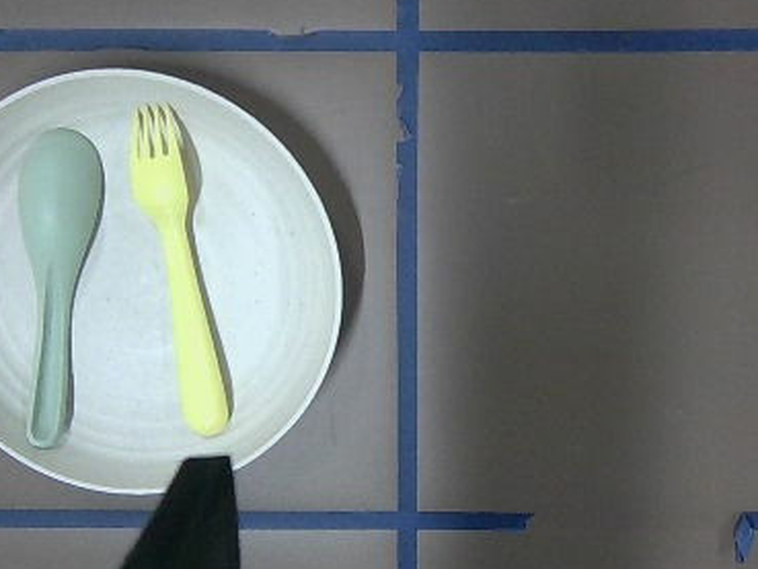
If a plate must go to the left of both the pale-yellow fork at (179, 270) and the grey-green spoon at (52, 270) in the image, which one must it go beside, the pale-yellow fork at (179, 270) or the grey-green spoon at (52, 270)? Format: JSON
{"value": "the grey-green spoon"}
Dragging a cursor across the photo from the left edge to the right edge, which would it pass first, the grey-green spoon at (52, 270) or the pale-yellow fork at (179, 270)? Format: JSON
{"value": "the grey-green spoon"}
